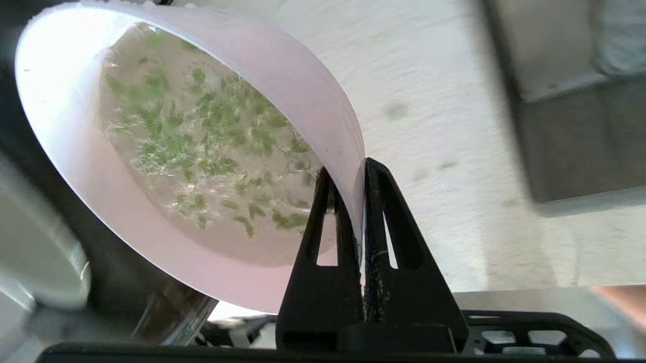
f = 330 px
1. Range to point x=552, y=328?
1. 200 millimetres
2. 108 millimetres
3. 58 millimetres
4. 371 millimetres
4.
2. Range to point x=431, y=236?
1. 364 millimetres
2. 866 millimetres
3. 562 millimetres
1.
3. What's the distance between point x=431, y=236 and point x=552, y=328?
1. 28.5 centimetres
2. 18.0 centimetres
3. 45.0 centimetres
2.
